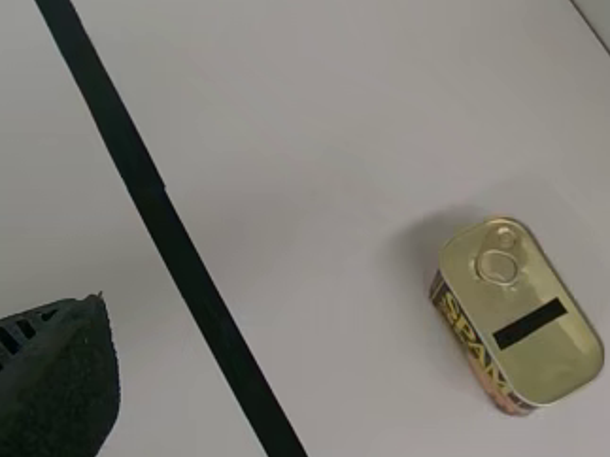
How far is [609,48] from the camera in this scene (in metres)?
0.489

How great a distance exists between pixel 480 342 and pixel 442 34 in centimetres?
22.2

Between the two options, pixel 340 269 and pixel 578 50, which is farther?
pixel 578 50

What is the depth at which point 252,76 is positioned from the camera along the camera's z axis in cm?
47.5

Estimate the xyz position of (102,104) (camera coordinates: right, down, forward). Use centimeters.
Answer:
(-11.7, -7.3, 46.7)

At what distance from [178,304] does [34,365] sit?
32.1 cm

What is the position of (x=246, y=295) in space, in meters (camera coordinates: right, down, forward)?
(-0.031, 0.037, 0.420)

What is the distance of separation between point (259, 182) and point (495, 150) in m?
0.146

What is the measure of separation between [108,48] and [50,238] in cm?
12.7

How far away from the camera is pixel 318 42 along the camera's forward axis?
0.485 m

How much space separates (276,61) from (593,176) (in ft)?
0.697

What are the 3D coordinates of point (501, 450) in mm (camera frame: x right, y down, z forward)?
(106, 120, 385)

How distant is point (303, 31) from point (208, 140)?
0.098 meters

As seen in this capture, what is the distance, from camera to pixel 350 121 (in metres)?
0.463

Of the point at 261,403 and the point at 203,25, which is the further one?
the point at 203,25

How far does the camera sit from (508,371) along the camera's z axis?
357mm

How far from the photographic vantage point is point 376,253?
1.410ft

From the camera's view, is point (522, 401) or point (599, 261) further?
point (599, 261)

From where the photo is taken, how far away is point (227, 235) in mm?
434

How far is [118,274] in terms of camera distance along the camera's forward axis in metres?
0.425

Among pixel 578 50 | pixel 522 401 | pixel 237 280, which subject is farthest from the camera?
pixel 578 50

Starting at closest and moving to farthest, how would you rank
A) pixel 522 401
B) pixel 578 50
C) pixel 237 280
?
pixel 522 401 → pixel 237 280 → pixel 578 50

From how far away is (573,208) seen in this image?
1.445 feet
